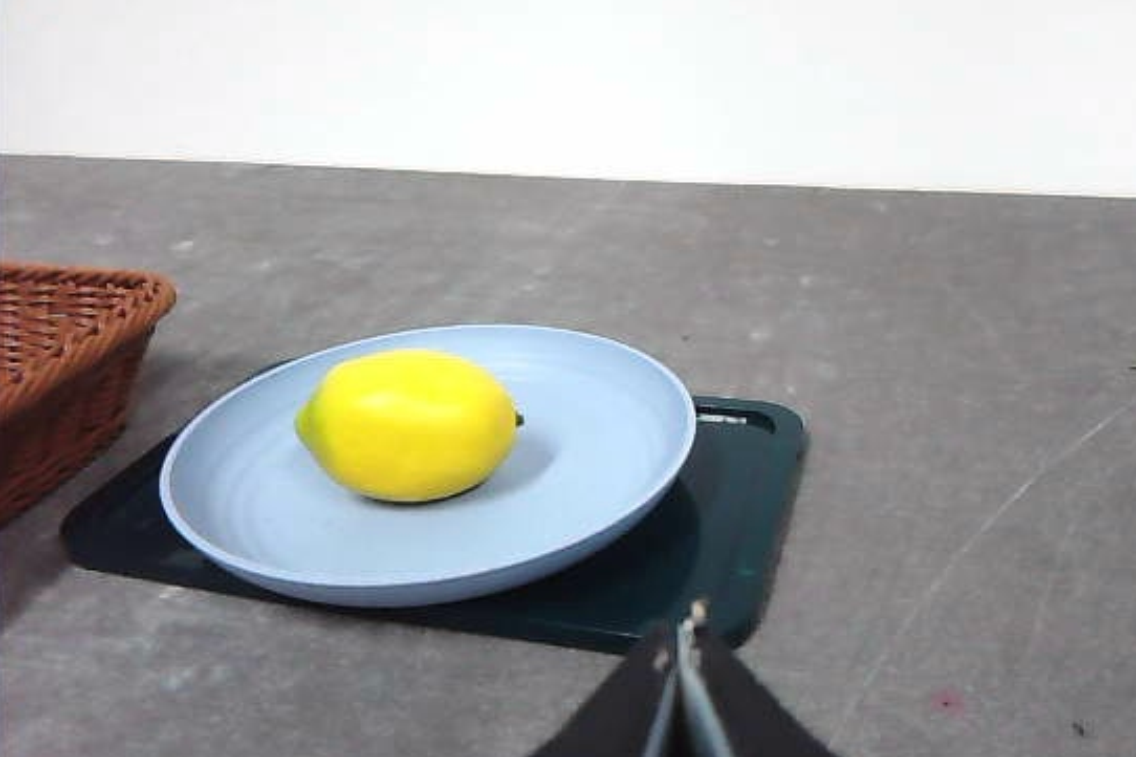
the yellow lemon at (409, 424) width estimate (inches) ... 3.1
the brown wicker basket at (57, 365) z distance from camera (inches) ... 13.9
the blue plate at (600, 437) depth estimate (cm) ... 39.5
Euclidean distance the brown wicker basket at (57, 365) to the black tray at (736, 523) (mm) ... 259
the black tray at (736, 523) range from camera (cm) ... 35.5
